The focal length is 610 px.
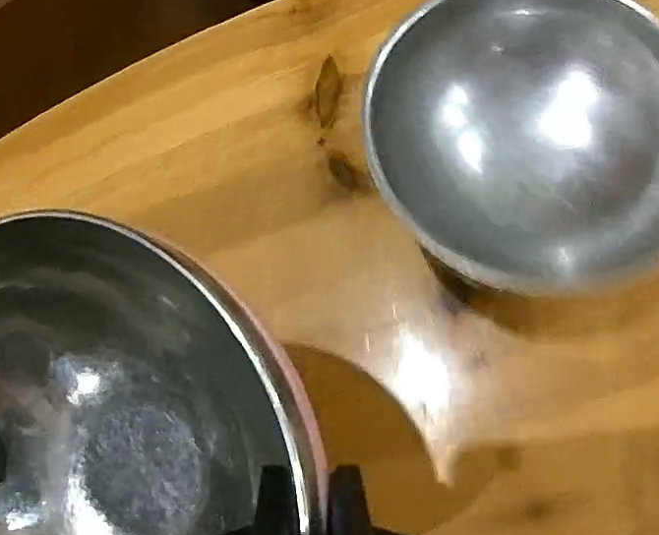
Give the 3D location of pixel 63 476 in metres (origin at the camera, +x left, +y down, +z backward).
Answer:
(0.075, 0.057, -0.149)

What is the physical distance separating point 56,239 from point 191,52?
0.18 meters

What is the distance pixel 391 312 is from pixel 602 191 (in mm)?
87

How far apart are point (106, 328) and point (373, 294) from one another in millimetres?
106

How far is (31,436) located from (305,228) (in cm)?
13.1

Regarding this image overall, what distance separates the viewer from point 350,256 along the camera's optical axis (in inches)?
9.03

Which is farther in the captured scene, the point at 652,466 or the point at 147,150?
the point at 147,150

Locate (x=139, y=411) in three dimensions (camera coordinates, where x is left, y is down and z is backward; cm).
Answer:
(5.0, 3.8, -15.0)

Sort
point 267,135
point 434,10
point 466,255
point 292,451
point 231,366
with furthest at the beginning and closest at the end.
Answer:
point 267,135 > point 434,10 > point 466,255 > point 231,366 > point 292,451

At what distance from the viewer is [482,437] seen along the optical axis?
19.9 centimetres

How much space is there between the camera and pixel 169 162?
0.27 meters

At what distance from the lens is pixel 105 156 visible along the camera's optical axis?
0.28 metres

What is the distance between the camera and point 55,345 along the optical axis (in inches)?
5.80

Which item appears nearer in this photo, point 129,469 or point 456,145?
point 129,469

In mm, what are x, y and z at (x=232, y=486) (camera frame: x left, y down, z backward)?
(24, 53, -139)

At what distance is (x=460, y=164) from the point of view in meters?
0.19

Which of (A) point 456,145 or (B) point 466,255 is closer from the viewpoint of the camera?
(B) point 466,255

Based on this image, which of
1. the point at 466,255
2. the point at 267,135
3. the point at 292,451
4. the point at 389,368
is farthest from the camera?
the point at 267,135

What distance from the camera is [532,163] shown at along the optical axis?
0.19 m

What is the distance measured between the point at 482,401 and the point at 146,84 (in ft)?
0.71

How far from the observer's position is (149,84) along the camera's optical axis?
0.28 metres

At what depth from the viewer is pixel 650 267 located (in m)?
0.14

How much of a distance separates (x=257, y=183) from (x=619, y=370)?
0.524 ft
